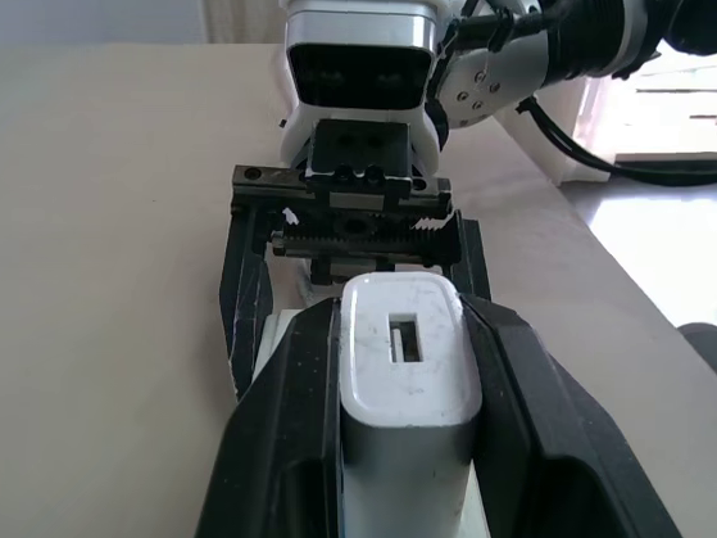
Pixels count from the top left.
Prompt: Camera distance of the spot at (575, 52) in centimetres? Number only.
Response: 25.2

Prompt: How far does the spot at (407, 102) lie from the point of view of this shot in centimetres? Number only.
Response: 16.0

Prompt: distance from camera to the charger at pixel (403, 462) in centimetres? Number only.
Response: 7.6

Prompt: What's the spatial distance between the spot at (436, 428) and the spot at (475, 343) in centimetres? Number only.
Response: 1.7

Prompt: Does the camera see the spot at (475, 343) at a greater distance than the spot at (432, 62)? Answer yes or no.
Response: No

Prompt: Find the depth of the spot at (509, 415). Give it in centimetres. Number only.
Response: 6.6

